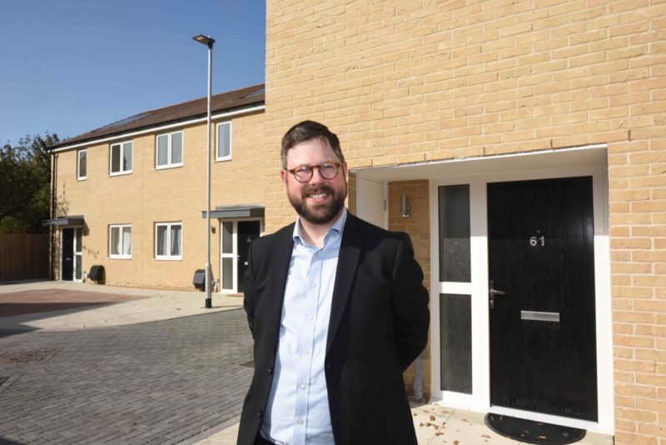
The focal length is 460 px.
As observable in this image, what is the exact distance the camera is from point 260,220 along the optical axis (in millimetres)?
15172

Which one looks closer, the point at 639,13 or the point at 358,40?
the point at 639,13

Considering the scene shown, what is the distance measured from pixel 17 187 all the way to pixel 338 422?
28489 mm

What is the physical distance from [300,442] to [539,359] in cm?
337

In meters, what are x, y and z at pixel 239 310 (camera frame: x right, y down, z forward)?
(-2.58, 2.42, 12.63)

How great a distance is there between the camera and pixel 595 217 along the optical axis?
4.20 metres

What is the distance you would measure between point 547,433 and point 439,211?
2.30 metres

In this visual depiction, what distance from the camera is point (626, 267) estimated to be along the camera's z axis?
131 inches

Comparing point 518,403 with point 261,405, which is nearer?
point 261,405

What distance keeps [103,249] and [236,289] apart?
7.64 metres

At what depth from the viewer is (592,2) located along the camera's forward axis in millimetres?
3480

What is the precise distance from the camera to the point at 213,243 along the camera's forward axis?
1599 cm

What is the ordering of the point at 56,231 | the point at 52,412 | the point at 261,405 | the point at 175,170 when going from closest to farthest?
the point at 261,405 → the point at 52,412 → the point at 175,170 → the point at 56,231

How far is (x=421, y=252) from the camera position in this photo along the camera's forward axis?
491 cm

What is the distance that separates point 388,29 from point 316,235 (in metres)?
3.04

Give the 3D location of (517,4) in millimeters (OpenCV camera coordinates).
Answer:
(1506, -1777, 3750)

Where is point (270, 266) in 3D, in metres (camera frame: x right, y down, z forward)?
(-0.27, 0.19, 2.03)

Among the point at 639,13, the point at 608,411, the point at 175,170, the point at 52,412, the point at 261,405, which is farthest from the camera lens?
the point at 175,170

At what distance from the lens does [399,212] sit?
5.04 metres

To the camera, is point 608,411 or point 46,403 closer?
point 608,411

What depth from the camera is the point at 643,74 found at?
10.8ft

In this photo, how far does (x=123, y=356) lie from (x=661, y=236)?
292 inches

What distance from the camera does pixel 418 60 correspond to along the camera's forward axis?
13.7 ft
